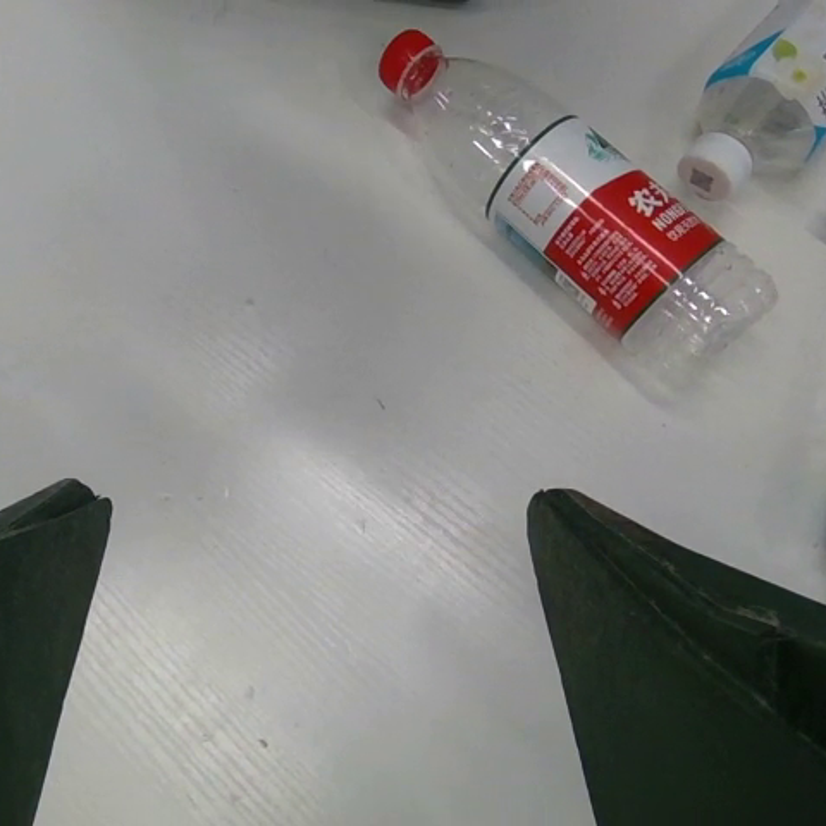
Ignoring the half of the frame that the bottle seen at (673, 291) is missing from, which half remains to look at, right or left? Format: JSON -> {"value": "right"}
Answer false or true: the bottle seen at (673, 291) would be the longer one if set beside the white cap seen at (715, 167). Format: JSON -> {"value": "true"}
Suppose a drawer is sized exactly for the white cap seen at (715, 167). Could the bottle seen at (673, 291) go in it? Format: JSON -> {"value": "no"}
Suppose you trimmed away the left half of the picture. Would most of the bottle seen at (673, 291) remain? Format: JSON -> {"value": "yes"}
